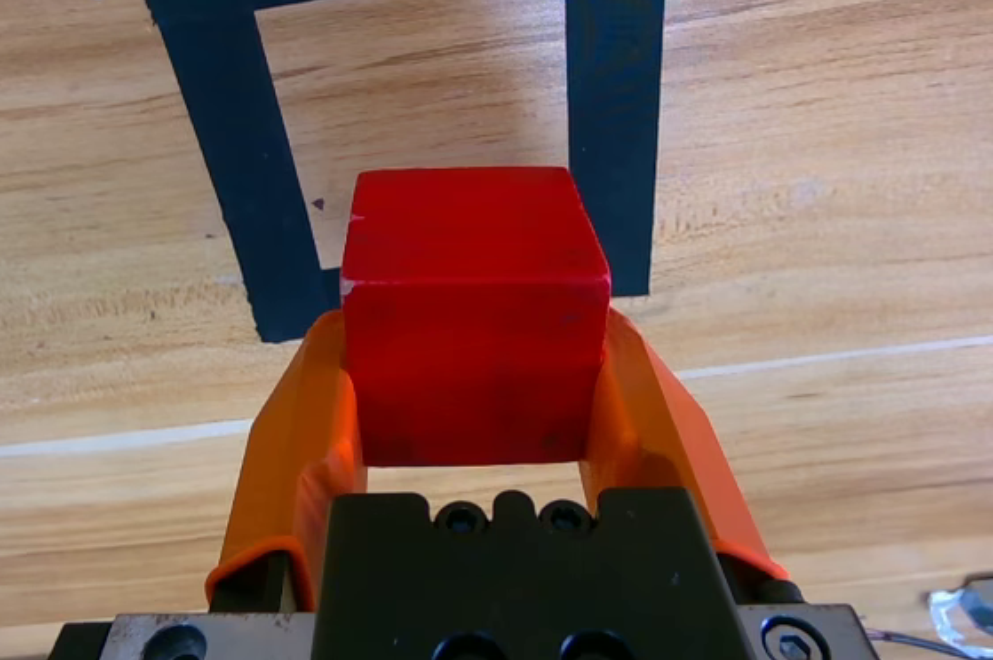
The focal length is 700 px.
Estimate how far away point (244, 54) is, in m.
0.14
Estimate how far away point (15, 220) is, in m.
0.17
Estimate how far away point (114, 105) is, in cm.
15.1
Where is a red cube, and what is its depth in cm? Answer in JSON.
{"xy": [473, 268], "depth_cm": 10.6}
